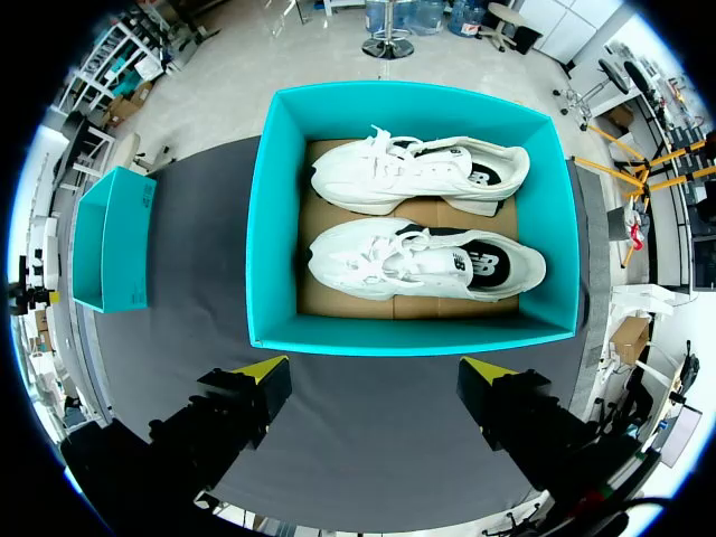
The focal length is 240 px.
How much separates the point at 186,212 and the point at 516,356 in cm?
67.8

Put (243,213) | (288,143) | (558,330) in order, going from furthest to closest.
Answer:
(243,213) > (288,143) > (558,330)

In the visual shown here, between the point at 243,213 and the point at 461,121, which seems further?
the point at 243,213

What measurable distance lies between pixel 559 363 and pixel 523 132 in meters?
0.432

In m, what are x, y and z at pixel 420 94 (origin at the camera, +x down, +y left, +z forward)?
(-0.217, -0.053, 0.217)

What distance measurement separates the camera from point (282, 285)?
0.277m

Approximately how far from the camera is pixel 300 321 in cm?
29.4

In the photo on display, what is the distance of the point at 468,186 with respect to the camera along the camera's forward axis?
248 mm

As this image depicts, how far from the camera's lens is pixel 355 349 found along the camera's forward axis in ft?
0.674

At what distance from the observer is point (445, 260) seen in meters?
0.256

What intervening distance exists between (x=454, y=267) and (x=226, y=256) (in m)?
0.354

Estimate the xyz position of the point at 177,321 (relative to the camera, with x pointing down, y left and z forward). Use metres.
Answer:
(0.093, 0.401, 0.344)

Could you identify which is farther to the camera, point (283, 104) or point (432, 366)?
point (432, 366)

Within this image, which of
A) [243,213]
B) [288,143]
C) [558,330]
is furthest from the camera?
[243,213]

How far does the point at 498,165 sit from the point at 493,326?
22.7 centimetres

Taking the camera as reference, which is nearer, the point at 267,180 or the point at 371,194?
the point at 267,180

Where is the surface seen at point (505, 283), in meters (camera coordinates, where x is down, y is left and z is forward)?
(0.011, -0.175, 0.284)

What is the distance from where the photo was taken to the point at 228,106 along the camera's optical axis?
342 millimetres

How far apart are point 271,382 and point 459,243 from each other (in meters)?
0.227

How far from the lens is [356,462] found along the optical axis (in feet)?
1.139

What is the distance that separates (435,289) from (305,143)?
304 millimetres

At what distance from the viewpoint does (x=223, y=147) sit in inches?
13.41

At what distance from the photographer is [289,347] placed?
0.206m
